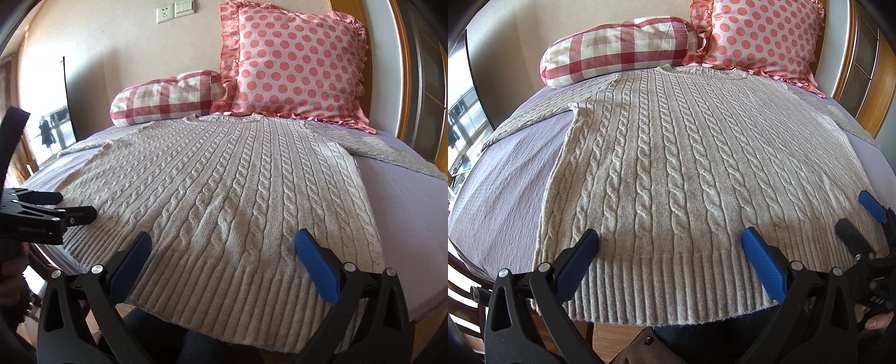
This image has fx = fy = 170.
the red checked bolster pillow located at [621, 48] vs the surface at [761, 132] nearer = The surface at [761, 132].
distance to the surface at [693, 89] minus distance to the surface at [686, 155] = 10.3cm.
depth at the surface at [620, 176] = 14.5cm.
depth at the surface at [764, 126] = 19.5cm.
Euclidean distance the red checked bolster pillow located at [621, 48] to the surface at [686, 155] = 35.4cm.
